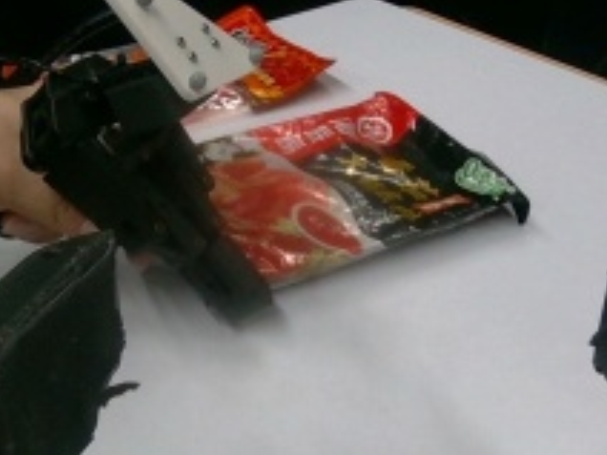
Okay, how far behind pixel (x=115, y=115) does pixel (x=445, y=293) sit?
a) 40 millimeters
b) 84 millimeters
b) 84 millimeters
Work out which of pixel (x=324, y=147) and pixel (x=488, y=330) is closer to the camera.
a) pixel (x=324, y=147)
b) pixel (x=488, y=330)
b) pixel (x=488, y=330)
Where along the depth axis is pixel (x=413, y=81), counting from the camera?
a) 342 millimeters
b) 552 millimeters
b) 552 millimeters
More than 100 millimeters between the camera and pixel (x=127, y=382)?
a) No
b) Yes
b) Yes
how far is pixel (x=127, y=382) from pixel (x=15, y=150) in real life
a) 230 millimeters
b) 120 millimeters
b) 120 millimeters
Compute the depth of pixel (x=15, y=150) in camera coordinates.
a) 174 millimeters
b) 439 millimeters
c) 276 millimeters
c) 276 millimeters
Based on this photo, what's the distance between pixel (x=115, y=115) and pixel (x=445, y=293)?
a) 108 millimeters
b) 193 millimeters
b) 193 millimeters
